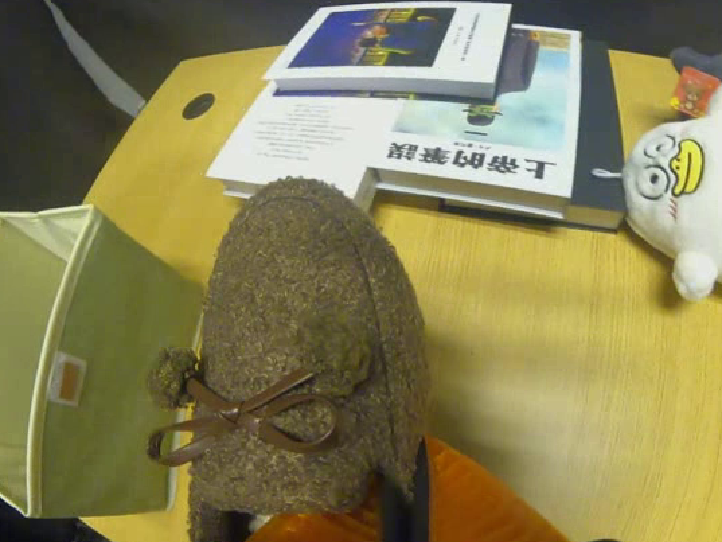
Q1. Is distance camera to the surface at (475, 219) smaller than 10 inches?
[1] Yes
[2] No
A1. [2] No

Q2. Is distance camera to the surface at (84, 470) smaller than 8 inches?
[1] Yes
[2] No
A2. [2] No

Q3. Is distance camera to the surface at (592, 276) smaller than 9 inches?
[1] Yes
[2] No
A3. [2] No

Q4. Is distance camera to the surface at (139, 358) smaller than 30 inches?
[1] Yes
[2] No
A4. [1] Yes

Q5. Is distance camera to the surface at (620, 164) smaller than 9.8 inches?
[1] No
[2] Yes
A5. [1] No

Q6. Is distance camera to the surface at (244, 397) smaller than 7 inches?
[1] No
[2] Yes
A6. [2] Yes

